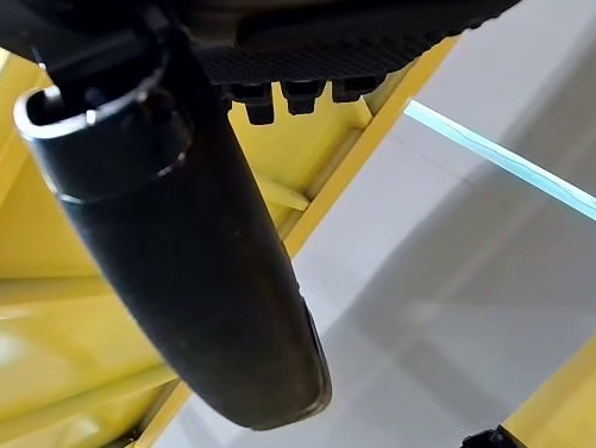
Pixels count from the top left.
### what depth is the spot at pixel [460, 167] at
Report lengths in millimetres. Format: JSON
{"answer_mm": 699}

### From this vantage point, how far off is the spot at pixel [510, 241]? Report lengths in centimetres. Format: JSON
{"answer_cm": 67.0}

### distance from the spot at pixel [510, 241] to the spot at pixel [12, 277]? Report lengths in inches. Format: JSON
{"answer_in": 28.2}

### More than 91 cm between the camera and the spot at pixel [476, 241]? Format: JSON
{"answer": false}

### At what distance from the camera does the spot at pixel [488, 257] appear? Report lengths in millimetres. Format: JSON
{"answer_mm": 681}

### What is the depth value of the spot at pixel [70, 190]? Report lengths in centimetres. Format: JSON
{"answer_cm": 5.1}

